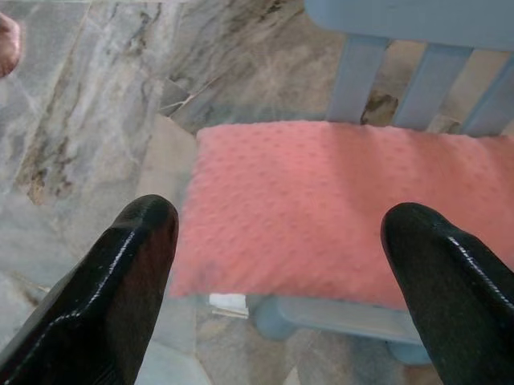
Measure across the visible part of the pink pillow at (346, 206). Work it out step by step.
True span ≈ 20.7 cm
Edge pixels: (341, 298), (352, 126)
Apparent span = √((352 − 341)² + (298 − 126)²) = 172 px
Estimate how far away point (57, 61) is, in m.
0.929
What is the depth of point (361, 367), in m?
0.624
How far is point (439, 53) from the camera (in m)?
0.353
